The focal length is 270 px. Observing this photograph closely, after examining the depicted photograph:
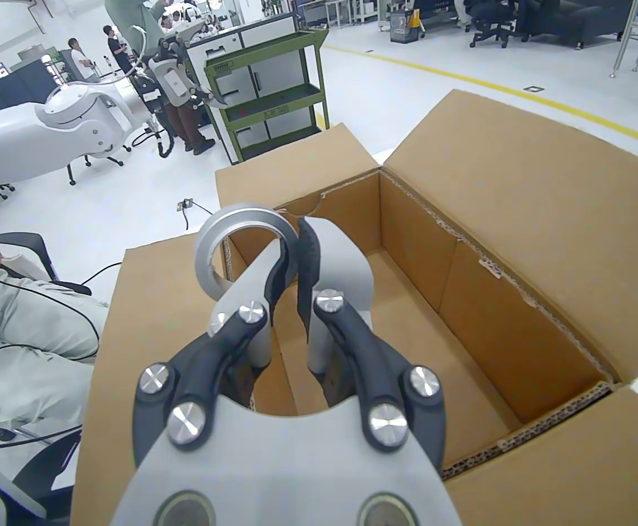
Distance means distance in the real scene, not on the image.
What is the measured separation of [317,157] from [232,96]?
1.697 metres

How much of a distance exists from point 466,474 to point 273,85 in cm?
206.2

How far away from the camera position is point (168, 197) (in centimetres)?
200.4

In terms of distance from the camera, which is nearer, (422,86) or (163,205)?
(163,205)

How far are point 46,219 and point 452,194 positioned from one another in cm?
317.9

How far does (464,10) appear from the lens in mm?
3096

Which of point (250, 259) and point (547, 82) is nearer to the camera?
point (250, 259)

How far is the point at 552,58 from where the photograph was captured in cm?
255.1

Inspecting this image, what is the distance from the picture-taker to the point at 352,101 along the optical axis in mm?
2559

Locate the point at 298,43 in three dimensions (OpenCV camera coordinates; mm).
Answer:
(-113, -1198, 1319)

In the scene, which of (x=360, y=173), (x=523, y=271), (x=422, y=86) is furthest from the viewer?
(x=422, y=86)

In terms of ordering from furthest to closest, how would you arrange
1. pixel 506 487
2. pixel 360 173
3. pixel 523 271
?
pixel 360 173 > pixel 523 271 > pixel 506 487

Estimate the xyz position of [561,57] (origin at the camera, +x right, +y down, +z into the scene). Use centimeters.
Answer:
(259.1, -214.7, 254.3)

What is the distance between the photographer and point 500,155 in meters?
0.248

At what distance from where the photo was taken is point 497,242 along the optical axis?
233 millimetres

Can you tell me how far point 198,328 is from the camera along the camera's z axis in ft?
0.784

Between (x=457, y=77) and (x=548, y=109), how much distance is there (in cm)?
100.2

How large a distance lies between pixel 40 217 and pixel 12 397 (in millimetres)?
2665

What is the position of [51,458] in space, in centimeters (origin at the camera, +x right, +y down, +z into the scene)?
(-63.4, 47.2, 55.3)

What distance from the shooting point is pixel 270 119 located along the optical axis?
1.893m

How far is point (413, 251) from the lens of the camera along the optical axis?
14.38 inches

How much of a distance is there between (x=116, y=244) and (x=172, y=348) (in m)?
1.960

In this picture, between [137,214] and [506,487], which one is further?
[137,214]
